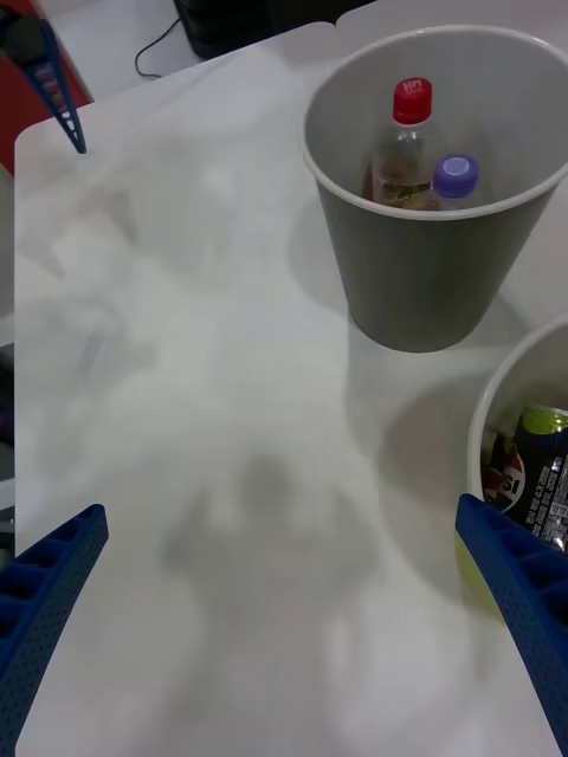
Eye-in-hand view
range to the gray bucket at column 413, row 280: 367mm.
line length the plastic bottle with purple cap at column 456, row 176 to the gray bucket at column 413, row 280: 90mm.
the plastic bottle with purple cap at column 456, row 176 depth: 365mm.
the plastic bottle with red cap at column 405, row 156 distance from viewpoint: 396mm.
